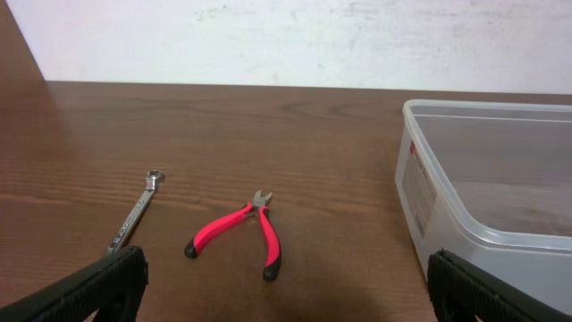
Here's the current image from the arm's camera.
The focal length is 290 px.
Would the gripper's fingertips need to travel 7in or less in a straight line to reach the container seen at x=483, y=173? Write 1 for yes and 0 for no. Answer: 0
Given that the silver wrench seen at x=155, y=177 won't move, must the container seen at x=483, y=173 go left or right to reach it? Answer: Left.
